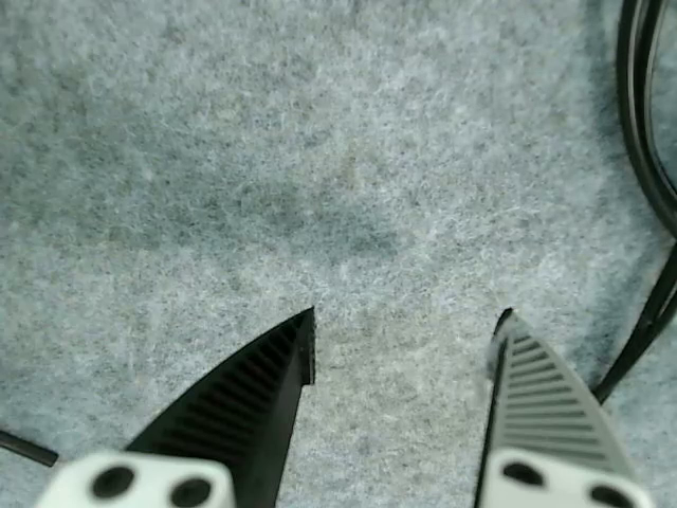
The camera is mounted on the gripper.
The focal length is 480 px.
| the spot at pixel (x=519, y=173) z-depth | 13.0 cm. |
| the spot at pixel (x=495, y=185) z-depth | 13.2 cm. |
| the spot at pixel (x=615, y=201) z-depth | 13.4 cm. |
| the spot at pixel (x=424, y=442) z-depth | 18.3 cm. |
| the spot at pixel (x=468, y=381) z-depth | 16.7 cm. |
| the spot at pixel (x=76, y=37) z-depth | 11.3 cm. |
